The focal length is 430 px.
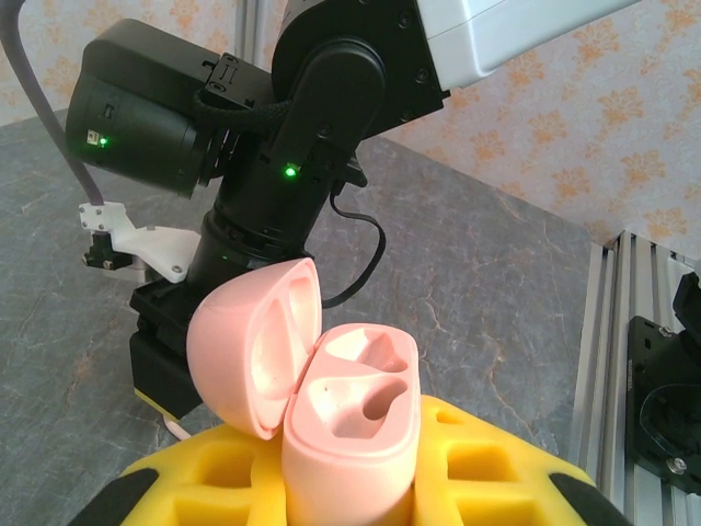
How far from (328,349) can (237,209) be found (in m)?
0.15

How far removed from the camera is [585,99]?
599 millimetres

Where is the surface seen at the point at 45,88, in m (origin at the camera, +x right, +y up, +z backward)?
(-0.383, 0.224, -0.545)

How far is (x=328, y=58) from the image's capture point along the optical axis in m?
0.16

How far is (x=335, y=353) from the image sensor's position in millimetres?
88

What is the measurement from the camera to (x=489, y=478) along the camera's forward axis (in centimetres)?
7.0

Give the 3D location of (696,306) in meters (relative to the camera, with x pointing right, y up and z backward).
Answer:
(0.289, -0.035, -0.352)

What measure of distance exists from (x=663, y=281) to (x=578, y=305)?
177 mm

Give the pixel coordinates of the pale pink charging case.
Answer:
(353,433)

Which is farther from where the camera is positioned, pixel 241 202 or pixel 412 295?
pixel 412 295

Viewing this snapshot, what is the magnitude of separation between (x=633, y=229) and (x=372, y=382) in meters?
0.73

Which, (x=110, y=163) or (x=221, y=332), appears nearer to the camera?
(x=221, y=332)

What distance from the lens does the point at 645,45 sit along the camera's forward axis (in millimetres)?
539

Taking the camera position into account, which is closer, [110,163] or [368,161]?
[110,163]

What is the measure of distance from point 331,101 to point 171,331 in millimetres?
146

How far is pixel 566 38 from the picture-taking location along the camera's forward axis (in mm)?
573

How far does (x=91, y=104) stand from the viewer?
0.613 ft

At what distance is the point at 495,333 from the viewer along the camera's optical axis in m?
0.44
